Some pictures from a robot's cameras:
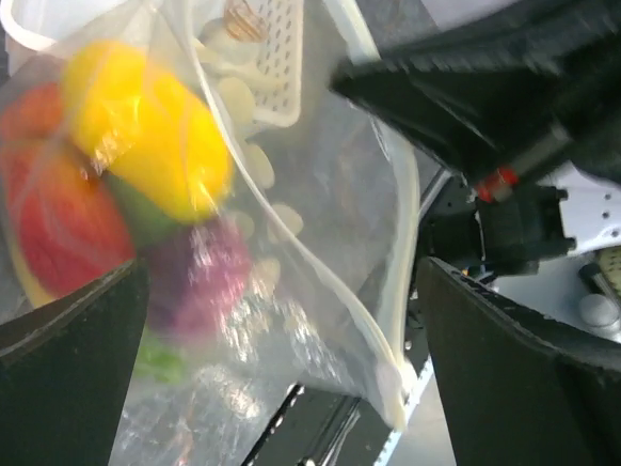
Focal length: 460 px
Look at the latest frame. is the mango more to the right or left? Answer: left
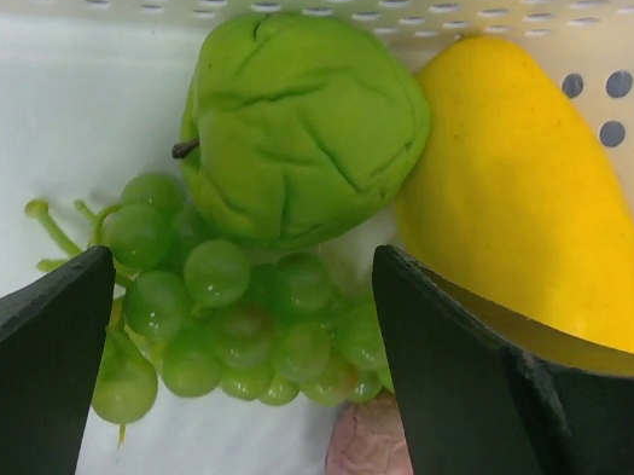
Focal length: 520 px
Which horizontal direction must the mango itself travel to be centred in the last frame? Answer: left
